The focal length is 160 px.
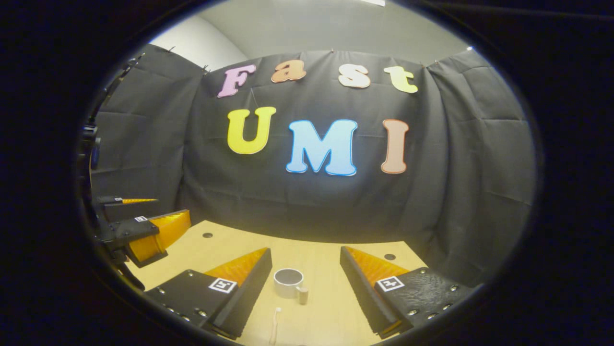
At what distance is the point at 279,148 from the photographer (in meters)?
0.77

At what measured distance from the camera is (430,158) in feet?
2.03

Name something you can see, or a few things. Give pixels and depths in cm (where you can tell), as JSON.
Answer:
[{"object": "white cup", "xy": [288, 282]}, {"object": "white toothbrush", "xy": [274, 331]}, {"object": "desktop", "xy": [316, 259], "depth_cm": 55.3}]

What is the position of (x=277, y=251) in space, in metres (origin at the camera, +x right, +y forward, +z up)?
(-0.105, 0.609, -0.302)

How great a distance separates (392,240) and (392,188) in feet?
1.11

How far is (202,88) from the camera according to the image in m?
0.79

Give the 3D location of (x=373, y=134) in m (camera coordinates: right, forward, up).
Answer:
(0.341, 0.668, 0.293)

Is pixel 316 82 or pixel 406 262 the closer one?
pixel 406 262

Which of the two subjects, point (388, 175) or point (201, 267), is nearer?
point (201, 267)

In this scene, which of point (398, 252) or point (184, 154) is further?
point (184, 154)

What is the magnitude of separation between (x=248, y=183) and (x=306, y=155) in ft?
1.18

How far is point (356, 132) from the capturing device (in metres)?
0.68

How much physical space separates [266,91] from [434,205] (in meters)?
1.21

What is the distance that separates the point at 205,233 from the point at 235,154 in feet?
1.72

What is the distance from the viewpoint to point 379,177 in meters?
0.69

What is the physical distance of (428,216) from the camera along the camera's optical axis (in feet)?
2.16

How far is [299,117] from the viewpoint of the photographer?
2.399ft

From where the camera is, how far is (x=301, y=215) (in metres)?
0.79
